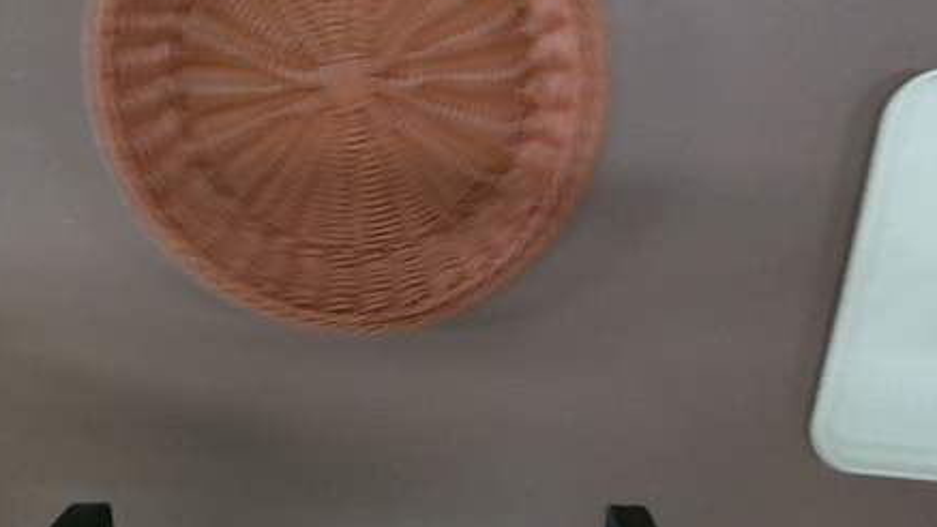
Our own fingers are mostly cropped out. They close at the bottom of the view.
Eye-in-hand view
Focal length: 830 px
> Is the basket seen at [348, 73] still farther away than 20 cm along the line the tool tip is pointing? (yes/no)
yes
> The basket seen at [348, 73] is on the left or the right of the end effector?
left
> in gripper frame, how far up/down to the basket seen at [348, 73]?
up by 10.1 cm
